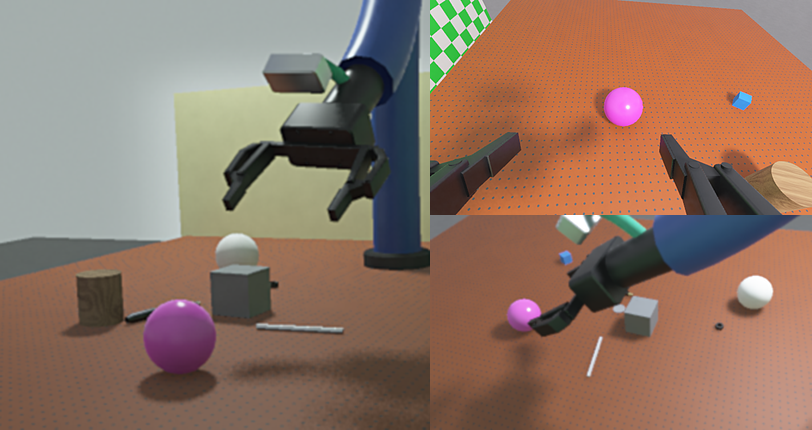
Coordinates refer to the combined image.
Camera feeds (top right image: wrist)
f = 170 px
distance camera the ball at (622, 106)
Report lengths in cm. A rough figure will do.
23 centimetres.
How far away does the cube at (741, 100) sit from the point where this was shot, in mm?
301 millimetres.
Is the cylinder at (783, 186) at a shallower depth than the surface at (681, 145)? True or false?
True.
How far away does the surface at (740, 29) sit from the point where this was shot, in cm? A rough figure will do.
52 centimetres.
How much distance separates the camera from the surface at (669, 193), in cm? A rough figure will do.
21 centimetres.
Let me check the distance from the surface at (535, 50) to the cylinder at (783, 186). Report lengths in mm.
446 millimetres.
